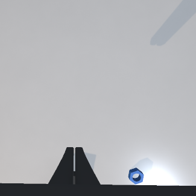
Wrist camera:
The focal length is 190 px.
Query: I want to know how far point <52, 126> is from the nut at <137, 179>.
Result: around 10.1 cm
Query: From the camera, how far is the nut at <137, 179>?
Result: around 19.6 cm
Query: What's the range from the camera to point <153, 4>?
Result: around 18.7 cm
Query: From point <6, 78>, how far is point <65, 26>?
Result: around 7.9 cm
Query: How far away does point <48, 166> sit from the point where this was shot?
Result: around 19.2 cm
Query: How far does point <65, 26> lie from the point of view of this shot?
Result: around 18.3 cm
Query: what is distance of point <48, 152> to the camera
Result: around 19.1 cm
